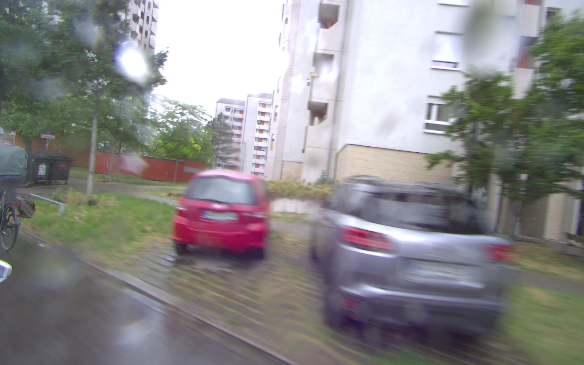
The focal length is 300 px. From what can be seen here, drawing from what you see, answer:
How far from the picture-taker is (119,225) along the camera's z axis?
6369mm

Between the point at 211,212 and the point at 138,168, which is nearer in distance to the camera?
the point at 211,212

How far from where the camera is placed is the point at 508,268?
2819 millimetres

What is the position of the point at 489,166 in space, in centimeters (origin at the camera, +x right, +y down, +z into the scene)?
(621, -74, 952)

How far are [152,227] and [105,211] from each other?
5.60 ft

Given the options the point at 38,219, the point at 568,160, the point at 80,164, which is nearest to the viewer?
the point at 38,219

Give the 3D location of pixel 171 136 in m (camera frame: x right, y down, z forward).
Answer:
(-10.30, -4.42, 25.34)

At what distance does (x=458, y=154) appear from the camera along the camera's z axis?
1241 centimetres

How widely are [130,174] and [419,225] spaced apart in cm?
3264

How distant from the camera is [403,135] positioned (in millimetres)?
12826

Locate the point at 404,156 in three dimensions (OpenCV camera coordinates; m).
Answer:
(4.80, -1.42, 12.89)

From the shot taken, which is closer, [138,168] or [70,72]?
[70,72]

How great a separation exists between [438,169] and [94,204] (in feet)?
41.2

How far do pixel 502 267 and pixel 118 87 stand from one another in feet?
28.2

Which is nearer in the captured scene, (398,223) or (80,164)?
(398,223)

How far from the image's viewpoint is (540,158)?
25.8 ft

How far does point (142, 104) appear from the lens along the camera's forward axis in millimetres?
20075

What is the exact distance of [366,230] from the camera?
287 centimetres

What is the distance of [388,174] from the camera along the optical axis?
12.9 m

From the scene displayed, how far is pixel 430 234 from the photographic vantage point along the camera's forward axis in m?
2.79

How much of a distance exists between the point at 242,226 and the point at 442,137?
11.0 metres

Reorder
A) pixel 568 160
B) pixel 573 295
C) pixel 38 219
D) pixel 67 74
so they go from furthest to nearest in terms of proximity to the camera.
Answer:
pixel 67 74, pixel 568 160, pixel 573 295, pixel 38 219

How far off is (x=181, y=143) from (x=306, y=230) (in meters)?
20.3
